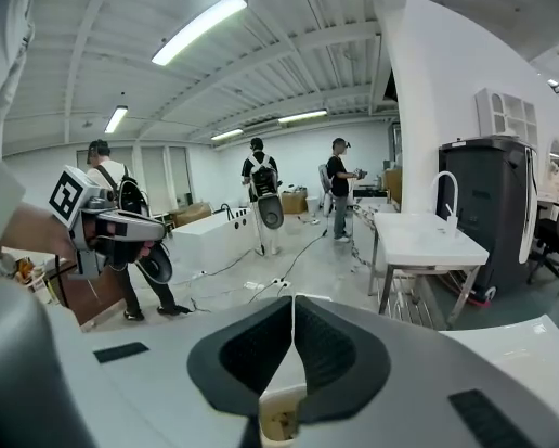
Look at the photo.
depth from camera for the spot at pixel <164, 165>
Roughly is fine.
approximately 454 centimeters
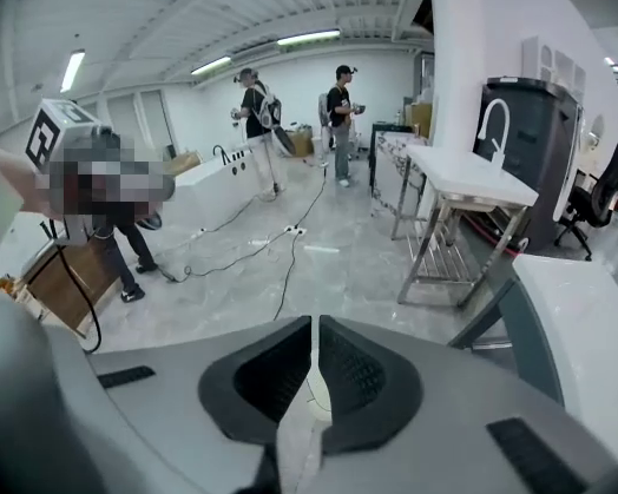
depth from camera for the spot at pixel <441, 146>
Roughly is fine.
approximately 96 centimeters
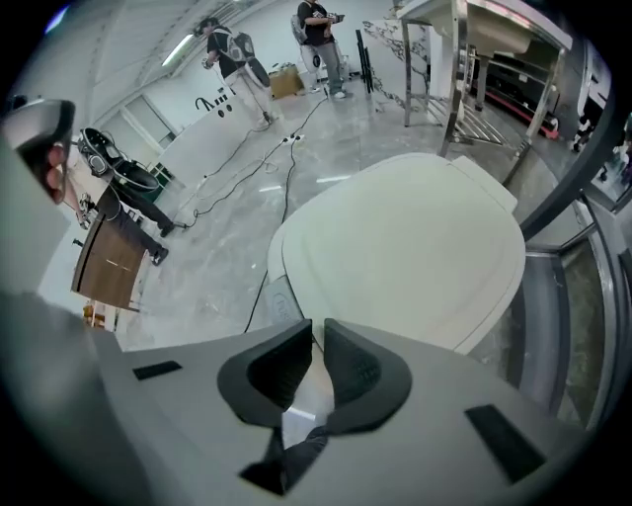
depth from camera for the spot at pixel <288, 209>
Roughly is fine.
approximately 76 centimeters
